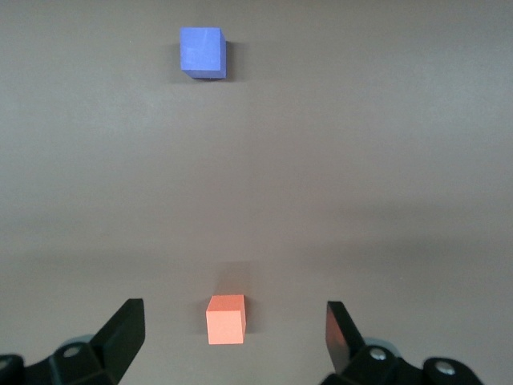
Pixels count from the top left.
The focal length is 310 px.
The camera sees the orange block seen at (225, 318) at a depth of 0.530 m.
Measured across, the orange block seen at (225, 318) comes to 0.068 m.
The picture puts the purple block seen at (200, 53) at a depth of 0.453 m.
